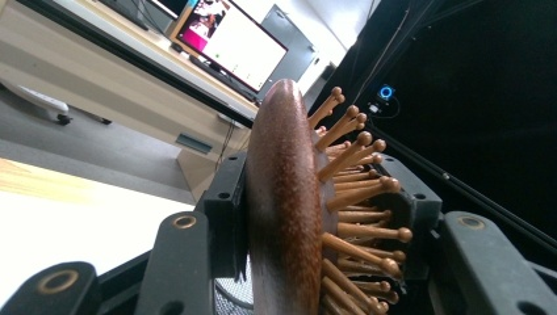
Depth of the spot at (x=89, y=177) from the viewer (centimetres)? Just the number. 142.1
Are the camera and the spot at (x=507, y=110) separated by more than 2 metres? No.
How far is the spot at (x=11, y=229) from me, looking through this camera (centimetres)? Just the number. 28.9
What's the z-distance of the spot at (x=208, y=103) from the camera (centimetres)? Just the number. 115.4
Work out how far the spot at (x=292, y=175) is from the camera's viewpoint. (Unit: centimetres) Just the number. 7.3
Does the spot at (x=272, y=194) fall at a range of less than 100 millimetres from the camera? Yes.
